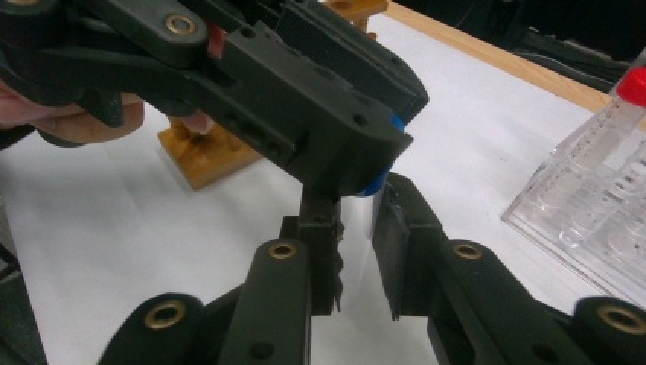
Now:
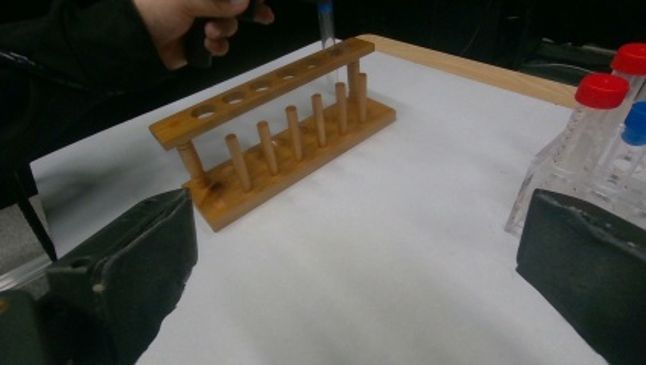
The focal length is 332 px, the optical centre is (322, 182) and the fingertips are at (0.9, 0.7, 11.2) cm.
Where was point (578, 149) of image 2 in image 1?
[600, 147]
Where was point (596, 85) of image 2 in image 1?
[643, 80]
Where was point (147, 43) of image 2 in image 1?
out of view
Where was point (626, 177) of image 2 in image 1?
[642, 181]
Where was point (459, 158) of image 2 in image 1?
[459, 139]
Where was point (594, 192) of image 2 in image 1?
[609, 192]
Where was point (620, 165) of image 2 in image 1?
[636, 168]
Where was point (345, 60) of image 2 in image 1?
[353, 15]
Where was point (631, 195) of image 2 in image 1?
[643, 199]
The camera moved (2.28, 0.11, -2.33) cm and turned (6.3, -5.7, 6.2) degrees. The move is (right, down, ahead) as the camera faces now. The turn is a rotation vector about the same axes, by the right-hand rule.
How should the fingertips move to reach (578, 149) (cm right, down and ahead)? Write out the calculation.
In image 1: (600, 147)
Lens distortion: small
Corrected for the turn = (600, 147) rotated by (-6.3, 5.7, -6.2) degrees = (654, 148)
Shift in x = 654 - 578 = 76 px
Pixels from centre = 654 - 322 = 332 px
Depth = (focal length * move right - pixels from centre * move ahead) / shift = (332 * 2.28 - 332 * (-2.33)) / 76 = (756.96 - (-773.56)) / 76 = 1530.52 / 76 = 20.1 cm
Right of the camera = (x - centre x) * depth / focal length = (578 - 322) * 20.1 / 332 = 15.5 cm
Down from the camera = (y - centre y) * depth / focal length = (149 - 182) * 20.1 / 332 = -2.0 cm
From the fingertips = (right, down, depth) - fingertips = (15.5, -2.0, 20.1) - (0.9, 0.7, 11.2) = (14.6, -2.7, 8.9) cm
Is that point where the fingertips would close? no
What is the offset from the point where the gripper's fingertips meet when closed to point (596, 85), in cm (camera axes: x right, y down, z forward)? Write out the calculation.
In image 1: (643, 80)
Lens distortion: small
Corrected for the turn = (643, 80) rotated by (-6.3, 5.7, -6.2) degrees = (688, 72)
Shift in x = 688 - 596 = 92 px
Pixels from centre = 688 - 322 = 366 px
Depth = (focal length * move right - pixels from centre * move ahead) / shift = (332 * 2.28 - 366 * (-2.33)) / 92 = (756.96 - (-852.78)) / 92 = 1609.74 / 92 = 17.5 cm
Right of the camera: about 14.6 cm
Down from the camera: about -5.1 cm
From the fingertips = (right, down, depth) - fingertips = (14.6, -5.1, 17.5) - (0.9, 0.7, 11.2) = (13.7, -5.8, 6.3) cm
Is that point where the fingertips would close? no
